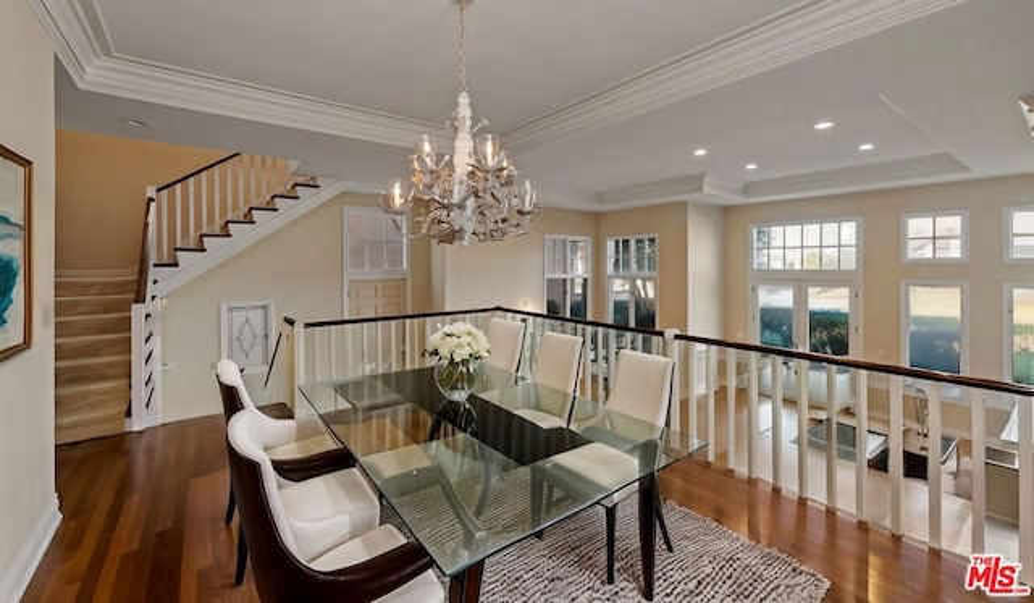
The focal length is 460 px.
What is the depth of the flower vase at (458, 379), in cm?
271.5
